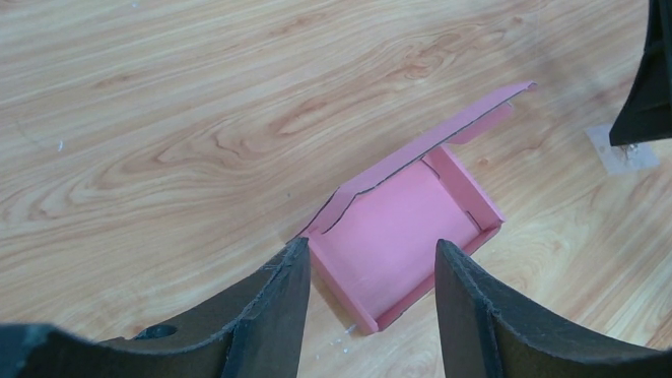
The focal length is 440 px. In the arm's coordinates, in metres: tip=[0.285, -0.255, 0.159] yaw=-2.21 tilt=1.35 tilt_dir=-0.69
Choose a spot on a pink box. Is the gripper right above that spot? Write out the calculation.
Pink box: pixel (413, 202)
Spot straight below the gripper: (313, 323)
Offset right in the picture: about 0.069 m
Offset up in the picture: about 0.094 m
Picture right, in the arm's axes = (cos(yaw), sin(yaw)) = (cos(-2.21), sin(-2.21)) = (-0.597, -0.803)
Picture up, in the arm's axes = (-sin(yaw), cos(yaw)) = (0.803, -0.597)
Move = offset right * picture right + offset up * picture up = 0.069 * (-0.597, -0.803) + 0.094 * (0.803, -0.597) = (0.034, -0.112) m
New position = tip + move = (0.285, -0.255) + (0.034, -0.112) = (0.319, -0.367) m
Distance to move = sqrt(0.034^2 + (-0.112)^2) = 0.117 m
Lined up (within 0.02 m)? 0.117 >= 0.02, so no
